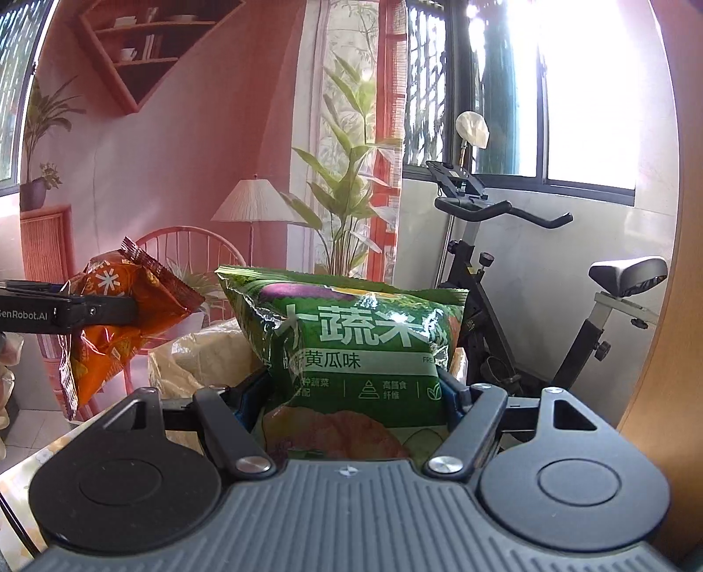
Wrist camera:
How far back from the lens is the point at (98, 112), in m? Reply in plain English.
Approximately 0.591 m.
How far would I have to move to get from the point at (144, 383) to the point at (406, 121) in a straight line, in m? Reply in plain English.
1.617 m
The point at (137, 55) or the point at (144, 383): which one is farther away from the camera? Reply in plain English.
The point at (144, 383).
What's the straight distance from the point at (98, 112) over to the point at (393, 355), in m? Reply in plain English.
It's about 0.984 m.
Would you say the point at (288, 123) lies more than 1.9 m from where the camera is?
No
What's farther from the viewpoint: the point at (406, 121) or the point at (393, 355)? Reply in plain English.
The point at (406, 121) is more distant.
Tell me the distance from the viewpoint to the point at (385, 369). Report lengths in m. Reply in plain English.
That's 0.099 m.
